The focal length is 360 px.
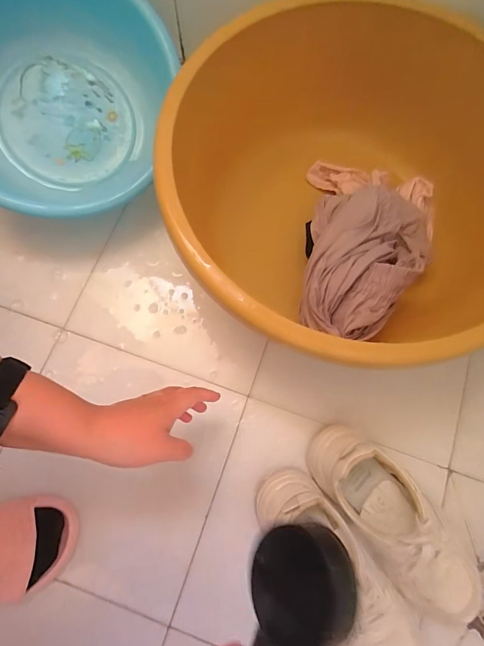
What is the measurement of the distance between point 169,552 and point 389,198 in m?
0.547

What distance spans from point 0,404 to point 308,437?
1.216 feet

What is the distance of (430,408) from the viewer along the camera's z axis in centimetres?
52.7

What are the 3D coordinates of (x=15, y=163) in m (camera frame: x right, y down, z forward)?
(-0.350, -0.246, 0.553)

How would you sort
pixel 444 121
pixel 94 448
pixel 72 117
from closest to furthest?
pixel 94 448, pixel 444 121, pixel 72 117

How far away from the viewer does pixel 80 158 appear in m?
0.601

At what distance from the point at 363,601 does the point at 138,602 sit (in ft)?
0.912

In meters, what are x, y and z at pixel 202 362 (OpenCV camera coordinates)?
(-0.060, 0.059, 0.537)

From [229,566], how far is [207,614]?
57 millimetres

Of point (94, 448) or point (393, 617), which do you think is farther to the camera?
point (393, 617)

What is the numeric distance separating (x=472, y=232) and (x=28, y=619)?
821mm

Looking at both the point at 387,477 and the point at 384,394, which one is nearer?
the point at 387,477

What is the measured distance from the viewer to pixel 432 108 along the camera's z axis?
1.659ft

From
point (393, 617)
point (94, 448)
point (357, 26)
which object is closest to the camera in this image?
point (94, 448)

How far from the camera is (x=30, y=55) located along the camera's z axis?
55.3cm

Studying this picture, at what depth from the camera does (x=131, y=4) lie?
1.620ft

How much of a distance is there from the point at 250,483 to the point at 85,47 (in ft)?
2.296

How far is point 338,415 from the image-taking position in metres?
0.512

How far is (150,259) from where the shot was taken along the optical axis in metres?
0.562

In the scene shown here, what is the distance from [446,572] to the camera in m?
0.413

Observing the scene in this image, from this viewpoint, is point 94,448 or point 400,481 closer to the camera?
point 94,448

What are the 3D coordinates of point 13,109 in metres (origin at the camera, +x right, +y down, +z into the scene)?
(-0.362, -0.337, 0.568)

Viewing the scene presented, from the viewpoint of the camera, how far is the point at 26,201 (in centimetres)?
49.5
